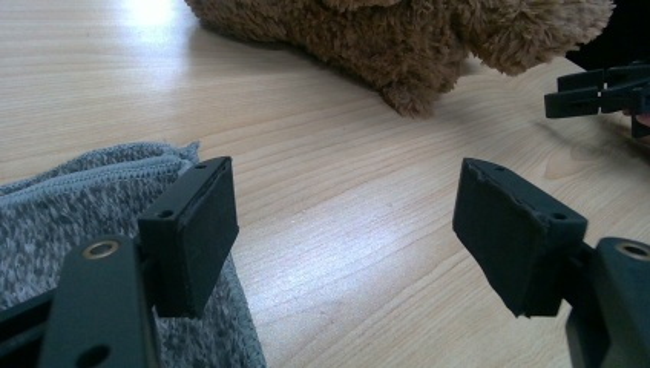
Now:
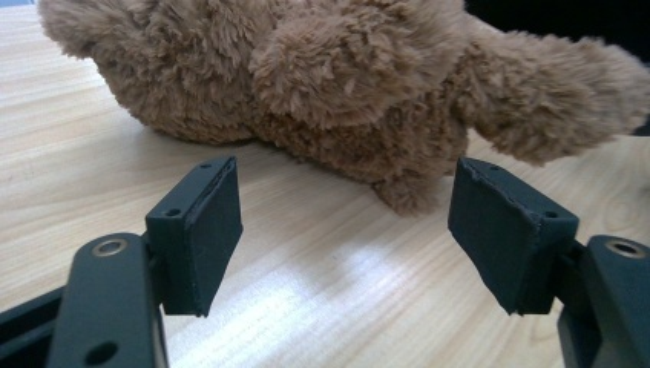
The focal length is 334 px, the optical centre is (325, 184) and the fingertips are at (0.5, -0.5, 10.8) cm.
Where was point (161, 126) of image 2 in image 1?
[215, 14]
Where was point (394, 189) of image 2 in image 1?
[398, 92]
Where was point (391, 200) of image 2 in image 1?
[395, 101]
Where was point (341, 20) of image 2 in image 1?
out of view
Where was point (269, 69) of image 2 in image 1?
out of view
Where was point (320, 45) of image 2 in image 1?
out of view
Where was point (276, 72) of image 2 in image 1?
out of view
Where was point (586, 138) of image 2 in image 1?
[554, 42]
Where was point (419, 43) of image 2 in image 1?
out of view
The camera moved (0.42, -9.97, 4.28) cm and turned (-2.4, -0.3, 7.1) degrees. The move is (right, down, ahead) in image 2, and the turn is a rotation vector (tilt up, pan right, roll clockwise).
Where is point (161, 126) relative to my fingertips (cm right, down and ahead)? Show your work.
Match in image 1: (215, 14)
Lens distortion: small
With the camera's turn undone = (215, 14) rotated by (2.4, 0.3, -7.1) degrees = (193, 12)
Parallax in y = 12 − 126 = -114 px
Pixels from centre = 12 − 184 = -172 px
Depth = (focal length × move down − pixels from centre × move ahead) ÷ parallax = (334 × (-9.97) − (-172) × 4.28) ÷ (-114) = (-3329.98 − (-736.16)) ÷ (-114) = -2593.82 ÷ (-114) = 22.8 cm
Right of the camera = (x − centre x) × depth ÷ focal length = (161 − 325) × 22.8 ÷ 334 = -11.2 cm
Down from the camera = (y − centre y) × depth ÷ focal length = (126 − 184) × 22.8 ÷ 334 = -4.0 cm
From the fingertips = (right, down, depth) − fingertips = (-11.2, -4.0, 22.8) − (0.5, -0.5, 10.8) = (-11.7, -3.5, 12.0) cm
Between the fingers? no
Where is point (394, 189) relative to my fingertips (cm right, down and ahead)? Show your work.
Match in image 1: (398, 92)
Lens distortion: small
With the camera's turn undone = (398, 92) rotated by (2.4, 0.3, -7.1) degrees = (388, 68)
Parallax in y = 68 − 189 = -121 px
Pixels from centre = 68 − 184 = -116 px
Depth = (focal length × move down − pixels from centre × move ahead) ÷ parallax = (334 × (-9.97) − (-116) × 4.28) ÷ (-121) = (-3329.98 − (-496.48)) ÷ (-121) = -2833.5 ÷ (-121) = 23.4 cm
Right of the camera = (x − centre x) × depth ÷ focal length = (394 − 325) × 23.4 ÷ 334 = 4.8 cm
Down from the camera = (y − centre y) × depth ÷ focal length = (189 − 184) × 23.4 ÷ 334 = 0.4 cm
From the fingertips = (right, down, depth) − fingertips = (4.8, 0.4, 23.4) − (0.5, -0.5, 10.8) = (4.3, 0.9, 12.6) cm
Between the fingers? no
